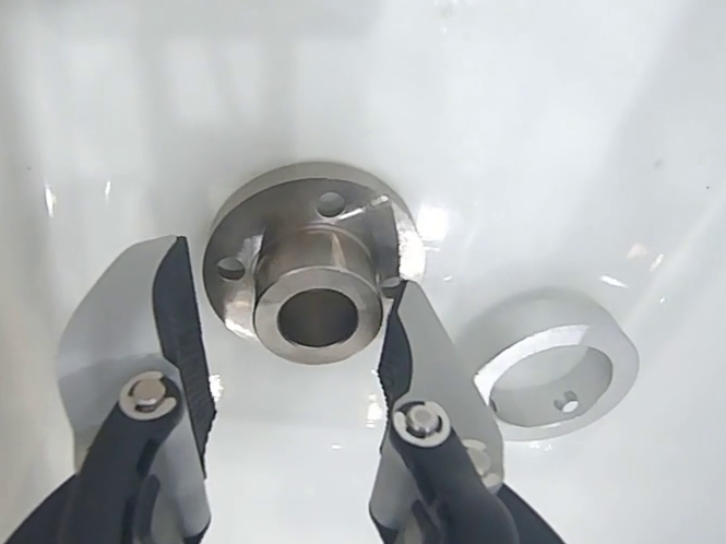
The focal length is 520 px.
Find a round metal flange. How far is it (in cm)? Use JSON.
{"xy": [307, 252], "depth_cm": 11.8}
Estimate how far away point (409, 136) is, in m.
0.119
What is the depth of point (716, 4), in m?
0.103
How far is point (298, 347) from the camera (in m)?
0.129
